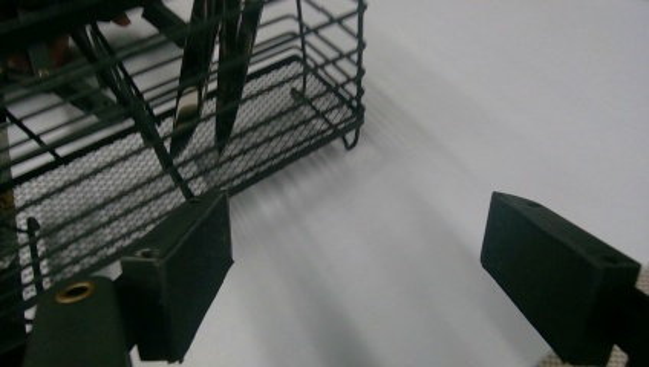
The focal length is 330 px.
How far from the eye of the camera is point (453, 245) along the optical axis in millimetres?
183

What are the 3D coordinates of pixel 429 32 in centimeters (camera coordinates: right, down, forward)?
(9.1, -13.0, 28.5)

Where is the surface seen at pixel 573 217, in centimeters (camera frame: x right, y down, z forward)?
(13.9, 1.9, 18.3)

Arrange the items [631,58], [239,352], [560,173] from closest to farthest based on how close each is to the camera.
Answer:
[239,352] < [560,173] < [631,58]

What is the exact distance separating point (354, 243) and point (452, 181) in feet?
0.240

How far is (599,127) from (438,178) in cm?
11.1

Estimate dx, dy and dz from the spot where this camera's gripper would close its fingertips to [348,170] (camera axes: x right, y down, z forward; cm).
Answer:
(0.7, -1.5, 10.4)

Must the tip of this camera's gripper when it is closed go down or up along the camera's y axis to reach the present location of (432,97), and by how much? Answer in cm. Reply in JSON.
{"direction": "up", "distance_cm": 7.0}

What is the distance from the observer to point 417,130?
229mm

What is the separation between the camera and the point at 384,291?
0.173 meters

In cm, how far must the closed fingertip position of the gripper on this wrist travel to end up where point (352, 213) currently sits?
8.9

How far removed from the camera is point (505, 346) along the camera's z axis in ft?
0.506

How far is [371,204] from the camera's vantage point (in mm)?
202

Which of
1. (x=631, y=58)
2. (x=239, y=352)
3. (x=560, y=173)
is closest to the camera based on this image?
(x=239, y=352)

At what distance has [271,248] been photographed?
19.3 centimetres

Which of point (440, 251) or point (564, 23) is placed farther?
point (564, 23)

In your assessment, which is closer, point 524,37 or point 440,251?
point 440,251

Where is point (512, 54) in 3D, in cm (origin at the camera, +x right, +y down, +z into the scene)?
(14.8, -10.1, 25.9)

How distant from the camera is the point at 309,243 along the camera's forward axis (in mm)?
192

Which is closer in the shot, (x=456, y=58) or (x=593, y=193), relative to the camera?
(x=593, y=193)

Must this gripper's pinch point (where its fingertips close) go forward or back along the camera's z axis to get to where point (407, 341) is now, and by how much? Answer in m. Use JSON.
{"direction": "forward", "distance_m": 0.047}

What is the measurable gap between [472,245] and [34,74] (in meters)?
0.292

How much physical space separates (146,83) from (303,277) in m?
0.230

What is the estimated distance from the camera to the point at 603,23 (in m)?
0.264

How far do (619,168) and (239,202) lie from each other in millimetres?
231

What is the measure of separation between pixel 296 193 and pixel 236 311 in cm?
7.7

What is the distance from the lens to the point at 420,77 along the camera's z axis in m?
0.257
